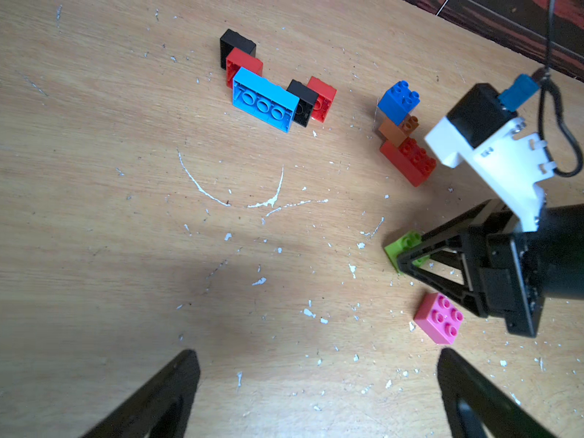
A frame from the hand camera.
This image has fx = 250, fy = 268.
> If I'm looking through this camera, how far away is the spot at pixel <208, 208>?
22.4 cm.
> Distance from camera to the spot at pixel <185, 116>: does it exceed 10 cm?
Yes.
> What's the range from the camera to the spot at pixel <315, 86>?
26.7 cm.
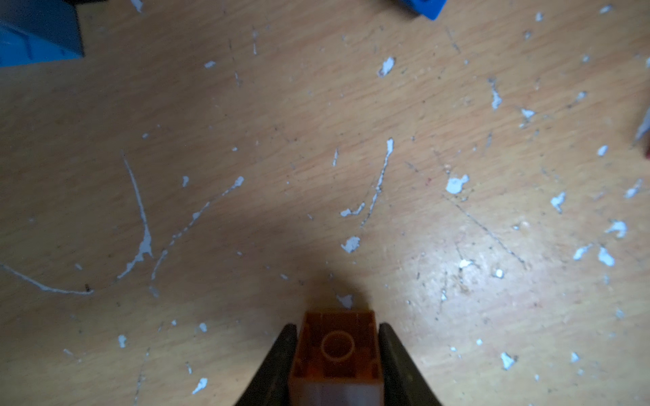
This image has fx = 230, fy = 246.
> If I'm looking through this camera, how far away is the spot at pixel <192, 109>?
9.7 cm.
> Distance from camera to the spot at pixel <126, 267>: does it exceed 21 cm?
No.
> What's the range from the camera to the spot at pixel <572, 79>?
8.6 cm.
